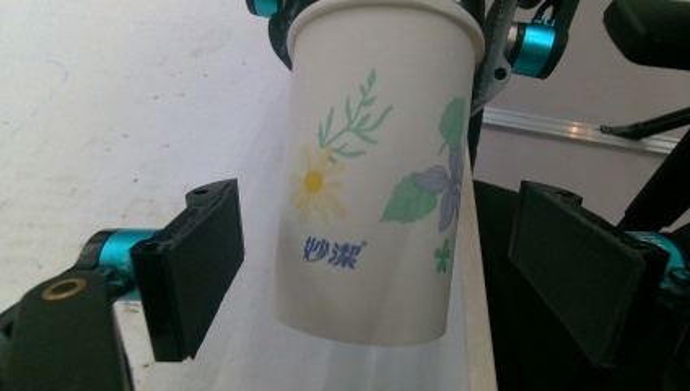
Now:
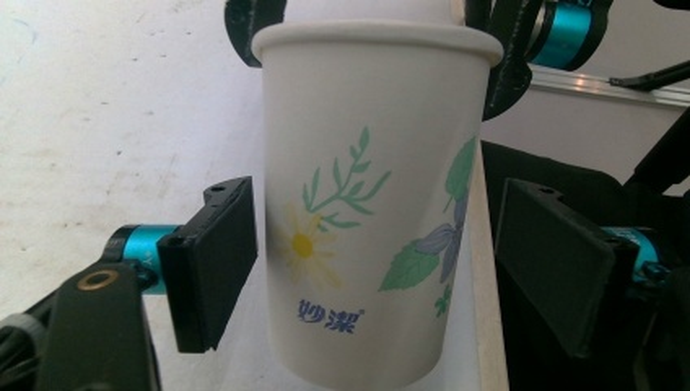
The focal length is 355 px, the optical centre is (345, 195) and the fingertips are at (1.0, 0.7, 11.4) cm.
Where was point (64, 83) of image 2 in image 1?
[89, 117]
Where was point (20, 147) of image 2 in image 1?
[44, 173]
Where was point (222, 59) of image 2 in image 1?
[235, 99]
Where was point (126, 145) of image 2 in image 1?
[142, 174]
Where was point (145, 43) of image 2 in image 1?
[166, 83]
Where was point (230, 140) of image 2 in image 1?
[239, 172]
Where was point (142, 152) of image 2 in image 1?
[157, 180]
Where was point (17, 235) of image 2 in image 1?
[35, 254]
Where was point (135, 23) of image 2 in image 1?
[158, 66]
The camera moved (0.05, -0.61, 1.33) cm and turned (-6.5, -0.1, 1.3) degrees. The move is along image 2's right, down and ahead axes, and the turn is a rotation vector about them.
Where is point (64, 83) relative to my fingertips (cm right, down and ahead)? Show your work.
Match in image 1: (89, 117)
Lens distortion: small
With the camera's turn undone = (89, 117) rotated by (6.5, 0.1, -1.3) degrees = (80, 80)
Shift in x = 80 - 64 = 16 px
Pixels from centre = 80 - 345 = -265 px
Depth = (focal length · move right - pixels from centre · move ahead) / shift = (355 · 0.05 - (-265) · 1.33) / 16 = (17.75 - (-352.45)) / 16 = 370.2 / 16 = 23.1 cm
Right of the camera ≈ -18.5 cm
Down from the camera ≈ -7.3 cm
Offset = (right, down, depth) - fingertips = (-18.5, -7.3, 23.1) - (1.0, 0.7, 11.4) = (-19.5, -8.0, 11.7) cm
Would the fingertips close on that exact spot? no
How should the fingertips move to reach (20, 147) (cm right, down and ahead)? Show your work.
Match in image 1: (44, 173)
Lens distortion: small
With the camera's turn undone = (44, 173) rotated by (6.5, 0.1, -1.3) degrees = (40, 139)
Shift in x = 40 - 20 = 20 px
Pixels from centre = 40 - 345 = -305 px
Depth = (focal length · move right - pixels from centre · move ahead) / shift = (355 · 0.05 - (-305) · 1.33) / 20 = (17.75 - (-405.65)) / 20 = 423.4 / 20 = 21.2 cm
Right of the camera ≈ -19.6 cm
Down from the camera ≈ -2.9 cm
Offset = (right, down, depth) - fingertips = (-19.6, -2.9, 21.2) - (1.0, 0.7, 11.4) = (-20.6, -3.6, 9.8) cm
Would the fingertips close on that exact spot? no
